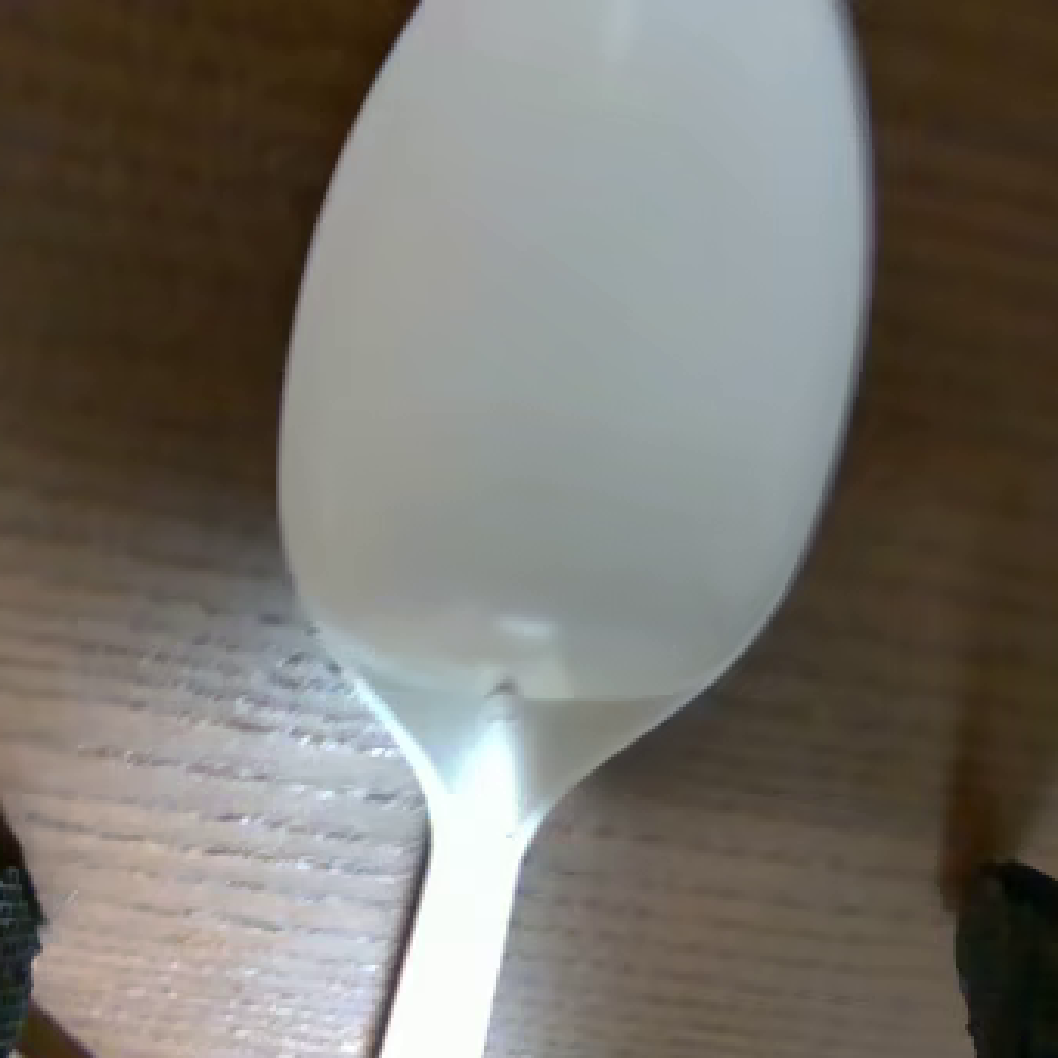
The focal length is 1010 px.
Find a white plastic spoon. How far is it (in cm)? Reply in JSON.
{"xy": [581, 308], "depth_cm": 6.5}
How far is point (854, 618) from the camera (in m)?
0.081
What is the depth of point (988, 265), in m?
0.066
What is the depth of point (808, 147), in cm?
6.1
